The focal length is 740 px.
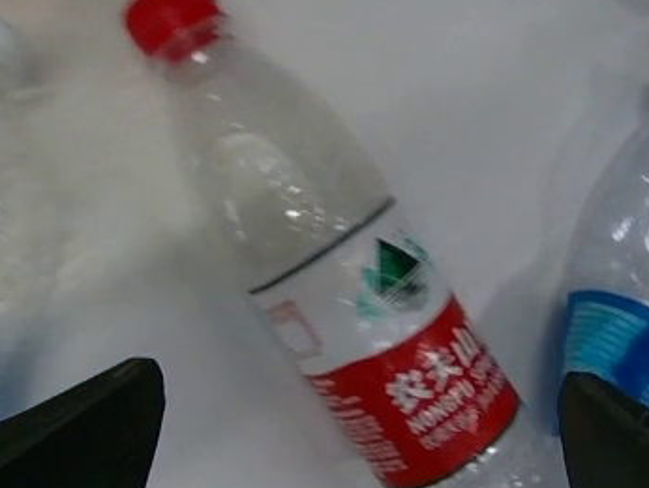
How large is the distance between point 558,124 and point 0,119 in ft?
0.752

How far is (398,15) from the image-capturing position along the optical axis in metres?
0.316

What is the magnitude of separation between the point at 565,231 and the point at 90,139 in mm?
204

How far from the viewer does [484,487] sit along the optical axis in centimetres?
25.0

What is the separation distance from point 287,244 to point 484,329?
0.368ft

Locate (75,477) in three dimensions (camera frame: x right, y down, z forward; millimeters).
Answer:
(-37, 35, 112)

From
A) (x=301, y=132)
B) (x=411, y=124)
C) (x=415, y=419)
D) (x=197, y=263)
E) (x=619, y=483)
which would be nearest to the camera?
(x=619, y=483)

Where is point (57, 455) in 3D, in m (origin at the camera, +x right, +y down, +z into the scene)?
(-0.038, 0.030, 0.107)

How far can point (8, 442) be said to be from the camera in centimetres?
10.1

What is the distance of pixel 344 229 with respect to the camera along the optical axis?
9.62 inches

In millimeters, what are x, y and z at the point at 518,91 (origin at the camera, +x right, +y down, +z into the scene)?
(88, -68, 330)

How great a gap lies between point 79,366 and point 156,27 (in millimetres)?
121

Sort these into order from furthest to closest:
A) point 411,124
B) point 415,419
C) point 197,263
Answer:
point 411,124
point 197,263
point 415,419

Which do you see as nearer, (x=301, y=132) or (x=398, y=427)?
(x=398, y=427)

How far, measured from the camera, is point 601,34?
345 mm

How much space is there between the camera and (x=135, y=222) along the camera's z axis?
0.920 ft

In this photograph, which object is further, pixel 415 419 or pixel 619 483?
pixel 415 419

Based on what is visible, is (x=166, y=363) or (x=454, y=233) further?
(x=454, y=233)

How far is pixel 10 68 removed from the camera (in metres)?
0.238

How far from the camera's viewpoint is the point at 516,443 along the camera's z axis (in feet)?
0.838

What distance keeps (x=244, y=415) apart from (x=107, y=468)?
16.4 cm

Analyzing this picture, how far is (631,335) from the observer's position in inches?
11.21

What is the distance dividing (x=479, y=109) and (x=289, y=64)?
85 millimetres
